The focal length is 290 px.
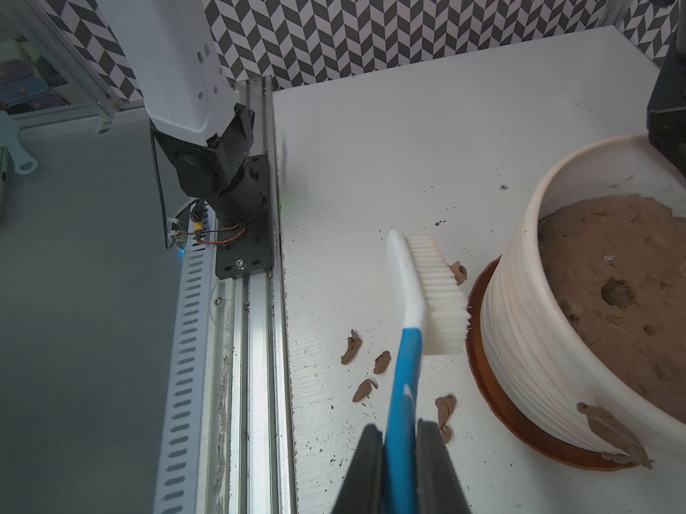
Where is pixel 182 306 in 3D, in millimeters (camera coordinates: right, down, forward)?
(-191, 57, 371)

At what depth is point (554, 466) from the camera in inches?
9.31

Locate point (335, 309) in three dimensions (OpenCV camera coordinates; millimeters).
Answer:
(-6, 58, 340)

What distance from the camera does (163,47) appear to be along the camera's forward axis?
0.234 m

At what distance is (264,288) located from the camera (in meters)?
0.366

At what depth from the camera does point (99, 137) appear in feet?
1.796

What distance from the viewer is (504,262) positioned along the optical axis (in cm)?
20.2

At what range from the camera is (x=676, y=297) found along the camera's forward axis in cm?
17.2

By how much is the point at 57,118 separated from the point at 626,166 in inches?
32.84

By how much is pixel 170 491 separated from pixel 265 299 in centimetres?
18.6

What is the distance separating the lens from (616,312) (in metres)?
0.177

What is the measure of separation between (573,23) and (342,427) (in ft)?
2.604

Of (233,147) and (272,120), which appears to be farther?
(272,120)

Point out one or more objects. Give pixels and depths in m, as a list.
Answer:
- dull brown dried mud (612,430): 0.134 m

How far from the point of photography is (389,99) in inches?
19.74

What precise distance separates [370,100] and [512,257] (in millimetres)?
415

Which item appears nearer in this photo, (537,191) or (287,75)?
(537,191)

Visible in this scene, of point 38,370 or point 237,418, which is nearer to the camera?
point 237,418
